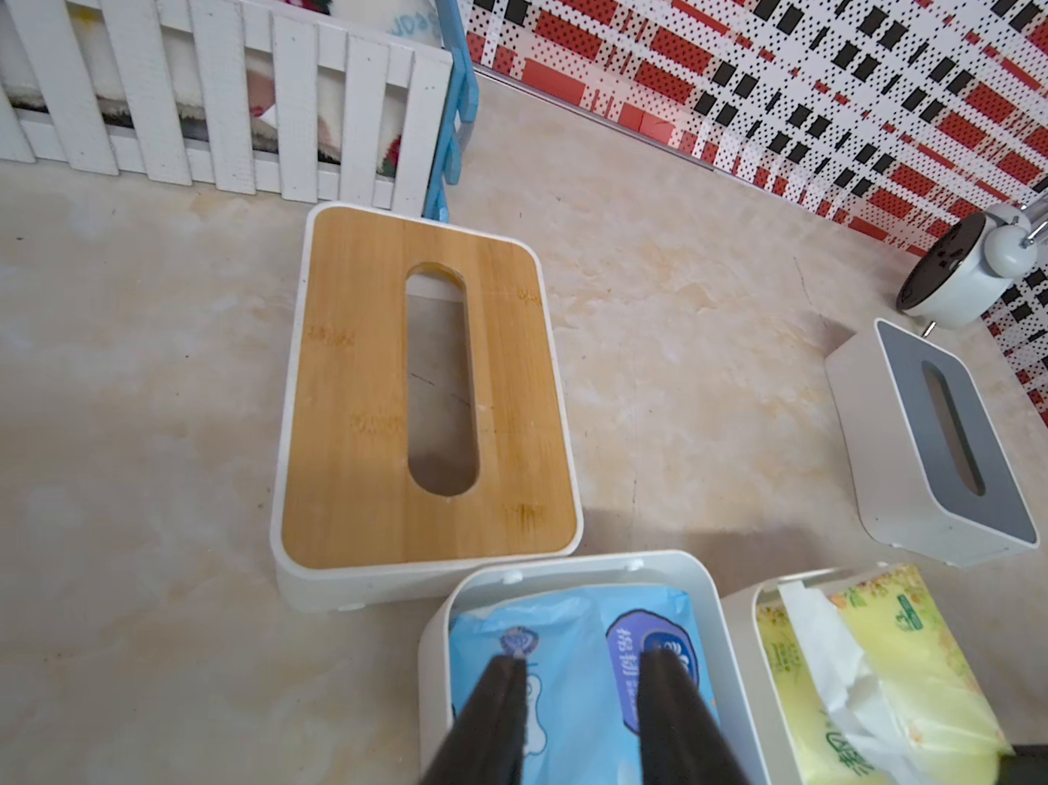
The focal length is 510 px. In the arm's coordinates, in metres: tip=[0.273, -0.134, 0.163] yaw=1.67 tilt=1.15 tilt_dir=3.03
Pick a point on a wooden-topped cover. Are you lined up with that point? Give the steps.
Wooden-topped cover: pixel (355, 386)
Going straight down, the gripper lands at: (417, 743)
Offset right in the picture ≈ -0.057 m
Offset up in the picture ≈ 0.113 m
Picture right, in the arm's axes = (cos(yaw), sin(yaw)) = (cos(1.67), sin(1.67)) = (-0.099, 0.995)
Picture up, in the arm's axes = (-sin(yaw), cos(yaw)) = (-0.995, -0.099)
Move = offset right · picture right + offset up · picture up = -0.057 · (-0.099, 0.995) + 0.113 · (-0.995, -0.099) = (-0.107, -0.068) m
Target = tip + move = (0.273, -0.134) + (-0.107, -0.068) = (0.166, -0.202) m
Distance to move = √((-0.107)² + (-0.068)²) = 0.127 m
Lined up (within 0.02 m)? 0.127 ≥ 0.02, so no
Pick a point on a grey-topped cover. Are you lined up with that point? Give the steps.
Grey-topped cover: pixel (943, 418)
Going straight down, the gripper lands at: (417, 743)
Offset right in the picture ≈ 0.377 m
Offset up in the picture ≈ 0.218 m
Picture right, in the arm's axes = (cos(yaw), sin(yaw)) = (cos(1.67), sin(1.67)) = (-0.099, 0.995)
Picture up, in the arm's axes = (-sin(yaw), cos(yaw)) = (-0.995, -0.099)
Move = offset right · picture right + offset up · picture up = 0.377 · (-0.099, 0.995) + 0.218 · (-0.995, -0.099) = (-0.254, 0.354) m
Target = tip + move = (0.273, -0.134) + (-0.254, 0.354) = (0.019, 0.220) m
Distance to move = √((-0.254)² + 0.354²) = 0.436 m
Lined up (within 0.02 m)? 0.436 ≥ 0.02, so no
